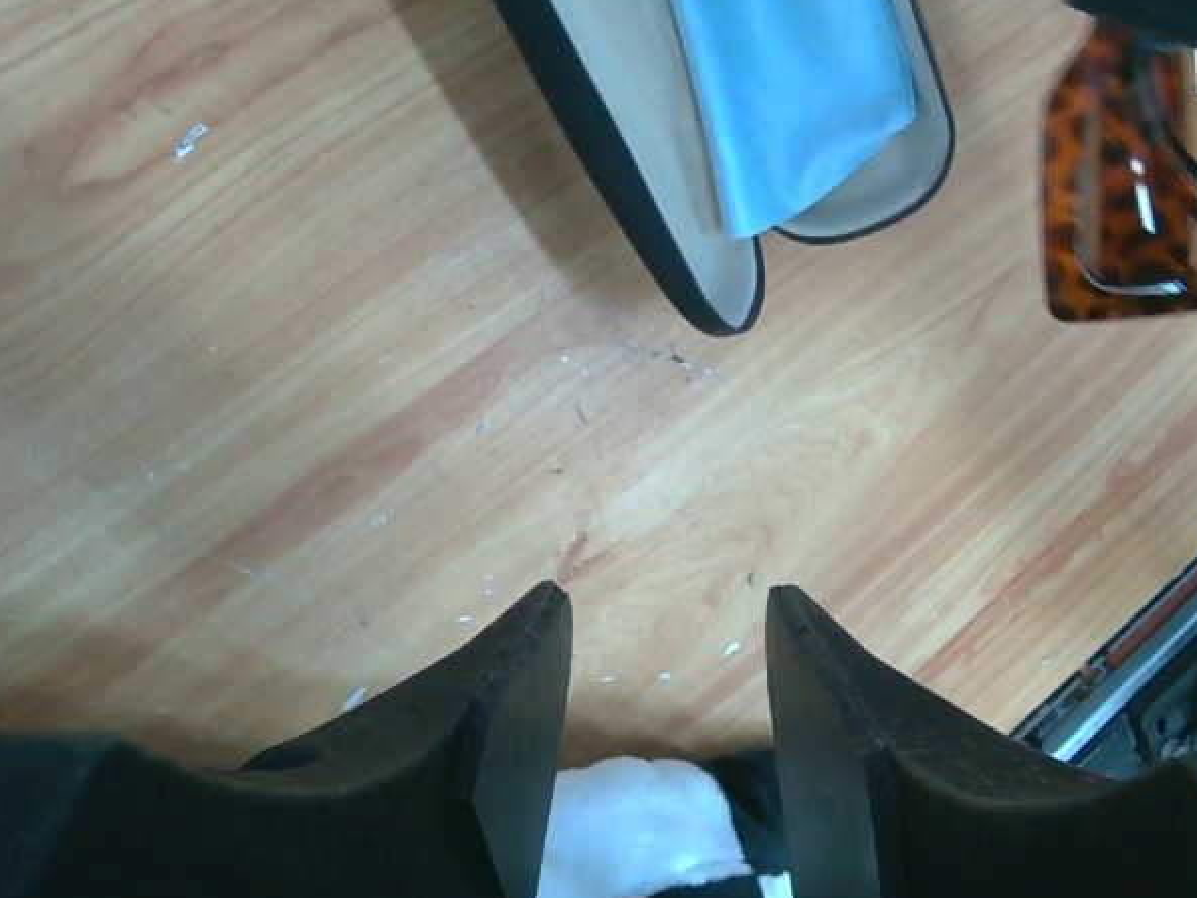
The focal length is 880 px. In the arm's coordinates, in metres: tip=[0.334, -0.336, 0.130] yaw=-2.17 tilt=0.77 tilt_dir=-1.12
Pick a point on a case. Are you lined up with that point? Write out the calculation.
Case: pixel (598, 37)
Where the gripper would land if it went straight down: (496, 463)
Gap right in the image ≈ 0.015 m
Gap up in the image ≈ 0.106 m
Image right, in the arm's axes = (cos(yaw), sin(yaw)) = (cos(-2.17), sin(-2.17)) = (-0.564, -0.826)
Image up, in the arm's axes = (-sin(yaw), cos(yaw)) = (0.826, -0.564)
Move = gap right × image right + gap up × image up = 0.015 × (-0.564, -0.826) + 0.106 × (0.826, -0.564) = (0.079, -0.072) m
Target = tip + move = (0.334, -0.336) + (0.079, -0.072) = (0.413, -0.408) m
Length of the move = √(0.079² + (-0.072)²) = 0.107 m
Lined up (within 0.02 m)? 0.107 ≥ 0.02, so no
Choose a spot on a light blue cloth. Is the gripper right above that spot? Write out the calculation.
Light blue cloth: pixel (800, 61)
Where the gripper would land if it went straight down: (496, 463)
Gap right in the image ≈ 0.076 m
Gap up in the image ≈ 0.110 m
Image right, in the arm's axes = (cos(yaw), sin(yaw)) = (cos(-2.17), sin(-2.17)) = (-0.564, -0.826)
Image up, in the arm's axes = (-sin(yaw), cos(yaw)) = (0.826, -0.564)
Move = gap right × image right + gap up × image up = 0.076 × (-0.564, -0.826) + 0.110 × (0.826, -0.564) = (0.048, -0.125) m
Target = tip + move = (0.334, -0.336) + (0.048, -0.125) = (0.382, -0.461) m
Length of the move = √(0.048² + (-0.125)²) = 0.134 m
Lined up (within 0.02 m)? 0.134 ≥ 0.02, so no
